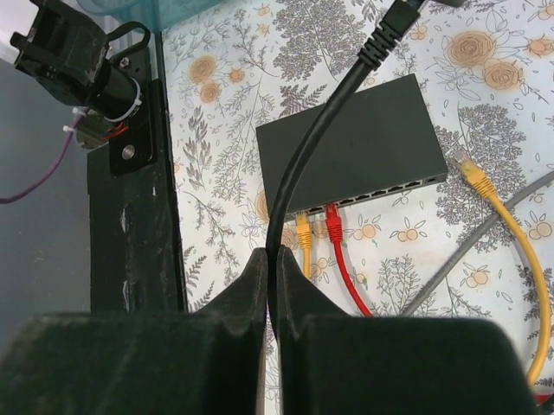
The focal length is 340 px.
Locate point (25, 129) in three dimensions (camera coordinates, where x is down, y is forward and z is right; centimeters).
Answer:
(-13.2, 54.0, -40.5)

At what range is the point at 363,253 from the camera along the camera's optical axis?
30.4cm

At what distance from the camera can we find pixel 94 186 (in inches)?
17.67

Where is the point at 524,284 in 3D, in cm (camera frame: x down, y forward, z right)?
(5.5, 25.6, 18.8)

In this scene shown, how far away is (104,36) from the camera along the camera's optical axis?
364 mm

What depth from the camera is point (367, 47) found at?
0.119 m

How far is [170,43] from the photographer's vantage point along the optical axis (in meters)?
0.471

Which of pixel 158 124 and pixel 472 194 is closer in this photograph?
pixel 472 194

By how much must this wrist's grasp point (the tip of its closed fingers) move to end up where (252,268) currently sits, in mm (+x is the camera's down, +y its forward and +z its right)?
(0, -35, -7)

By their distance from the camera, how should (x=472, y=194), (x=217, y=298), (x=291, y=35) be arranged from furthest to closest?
(x=291, y=35), (x=472, y=194), (x=217, y=298)

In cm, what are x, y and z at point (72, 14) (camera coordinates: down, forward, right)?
(-19.7, 33.6, -20.5)

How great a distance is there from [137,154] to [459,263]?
37.8 centimetres

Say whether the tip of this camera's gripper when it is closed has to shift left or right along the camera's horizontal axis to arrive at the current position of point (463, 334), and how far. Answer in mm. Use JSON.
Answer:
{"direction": "right", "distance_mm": 20}

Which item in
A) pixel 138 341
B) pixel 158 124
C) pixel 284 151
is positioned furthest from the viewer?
pixel 158 124

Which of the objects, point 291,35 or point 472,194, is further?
point 291,35

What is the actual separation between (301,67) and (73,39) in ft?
0.778

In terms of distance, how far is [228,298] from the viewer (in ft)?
0.290

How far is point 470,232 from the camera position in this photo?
27.8 cm

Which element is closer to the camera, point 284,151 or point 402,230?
point 402,230

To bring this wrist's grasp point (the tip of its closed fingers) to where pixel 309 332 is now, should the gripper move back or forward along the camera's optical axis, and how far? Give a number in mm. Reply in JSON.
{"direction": "back", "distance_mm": 115}

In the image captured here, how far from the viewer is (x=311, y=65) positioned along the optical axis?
37.7 centimetres

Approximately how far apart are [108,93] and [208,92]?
0.388 ft

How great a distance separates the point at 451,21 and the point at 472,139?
0.427 ft

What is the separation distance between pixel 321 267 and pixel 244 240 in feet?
0.279

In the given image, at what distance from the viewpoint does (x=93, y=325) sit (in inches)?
1.34

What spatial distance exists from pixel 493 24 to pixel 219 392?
40.0cm

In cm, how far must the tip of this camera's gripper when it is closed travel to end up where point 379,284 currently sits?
17.5
